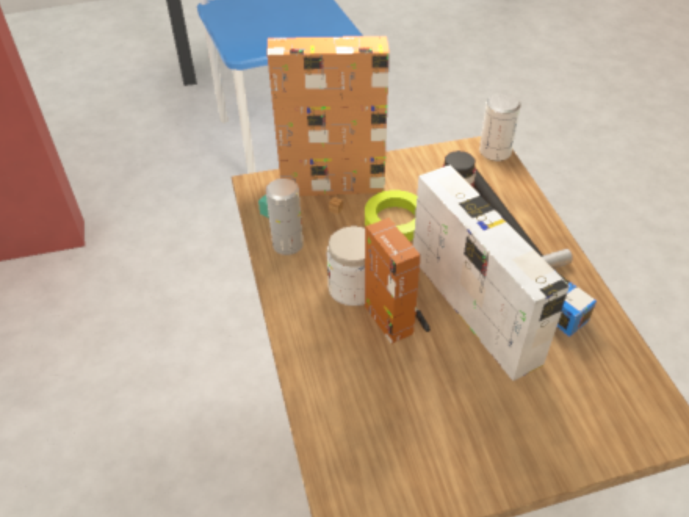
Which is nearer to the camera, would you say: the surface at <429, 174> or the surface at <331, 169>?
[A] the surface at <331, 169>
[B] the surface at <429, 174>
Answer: [B] the surface at <429, 174>
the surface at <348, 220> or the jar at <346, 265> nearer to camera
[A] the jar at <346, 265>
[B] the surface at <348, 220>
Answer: [A] the jar at <346, 265>
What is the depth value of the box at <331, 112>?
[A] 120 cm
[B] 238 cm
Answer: [A] 120 cm
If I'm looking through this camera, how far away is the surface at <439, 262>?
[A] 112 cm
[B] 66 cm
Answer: [A] 112 cm
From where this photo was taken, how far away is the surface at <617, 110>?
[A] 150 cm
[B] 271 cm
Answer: [B] 271 cm
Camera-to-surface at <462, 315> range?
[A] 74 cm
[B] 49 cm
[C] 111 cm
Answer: [C] 111 cm
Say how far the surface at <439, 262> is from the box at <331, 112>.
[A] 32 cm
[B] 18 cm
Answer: [A] 32 cm
